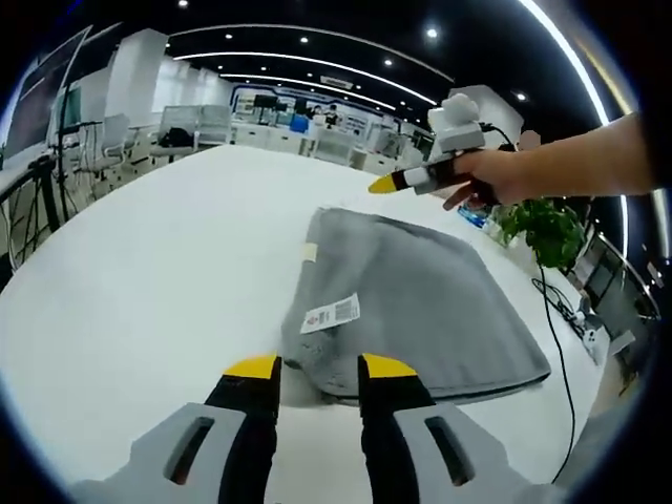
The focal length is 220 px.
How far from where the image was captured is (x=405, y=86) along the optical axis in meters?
3.830

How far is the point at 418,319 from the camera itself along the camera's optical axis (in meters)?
0.230

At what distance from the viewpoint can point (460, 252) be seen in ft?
1.458

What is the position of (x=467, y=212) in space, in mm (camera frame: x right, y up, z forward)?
(643, 202, 874)

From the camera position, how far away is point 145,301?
14.7 centimetres

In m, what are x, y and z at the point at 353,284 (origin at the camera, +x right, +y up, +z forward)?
(0.028, -0.032, 0.254)

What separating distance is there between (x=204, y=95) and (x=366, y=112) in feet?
14.669

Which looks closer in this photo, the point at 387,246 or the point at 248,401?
the point at 248,401

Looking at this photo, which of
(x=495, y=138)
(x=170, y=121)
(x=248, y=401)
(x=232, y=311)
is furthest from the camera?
(x=495, y=138)

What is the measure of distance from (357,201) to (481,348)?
431 millimetres

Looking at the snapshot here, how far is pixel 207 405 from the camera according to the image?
5.6 cm

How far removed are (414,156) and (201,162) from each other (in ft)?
10.183

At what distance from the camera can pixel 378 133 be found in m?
3.149

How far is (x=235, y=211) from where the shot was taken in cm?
32.8

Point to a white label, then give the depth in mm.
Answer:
[331, 313], 178 mm

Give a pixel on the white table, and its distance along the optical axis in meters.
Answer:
(158, 273), 0.178 meters

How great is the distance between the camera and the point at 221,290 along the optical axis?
19.1cm

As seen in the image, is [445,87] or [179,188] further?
[445,87]

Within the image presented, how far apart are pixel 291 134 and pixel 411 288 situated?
2.526 metres
